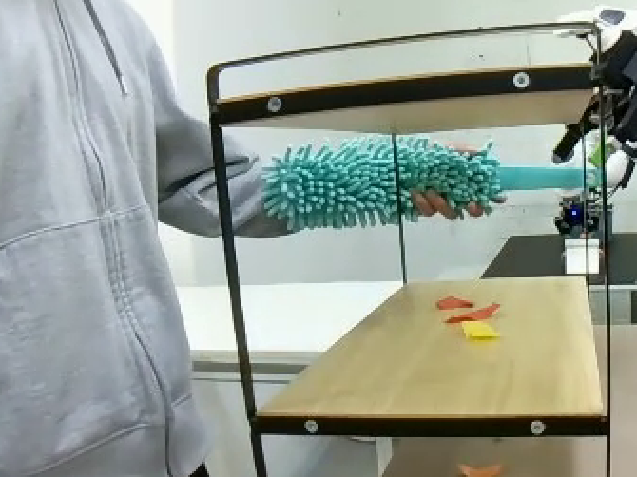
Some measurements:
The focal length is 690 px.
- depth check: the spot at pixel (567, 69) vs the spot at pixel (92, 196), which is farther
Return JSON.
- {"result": "spot at pixel (92, 196)"}
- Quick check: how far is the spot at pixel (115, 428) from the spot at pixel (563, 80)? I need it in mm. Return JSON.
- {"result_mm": 462}
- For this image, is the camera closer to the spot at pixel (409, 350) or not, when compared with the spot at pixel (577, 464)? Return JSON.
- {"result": true}
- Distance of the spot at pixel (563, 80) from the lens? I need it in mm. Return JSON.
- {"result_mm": 304}
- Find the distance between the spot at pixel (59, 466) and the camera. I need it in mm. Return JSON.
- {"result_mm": 532}
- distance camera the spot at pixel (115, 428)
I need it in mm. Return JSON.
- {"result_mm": 572}
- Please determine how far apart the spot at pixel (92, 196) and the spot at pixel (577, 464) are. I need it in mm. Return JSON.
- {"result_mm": 502}
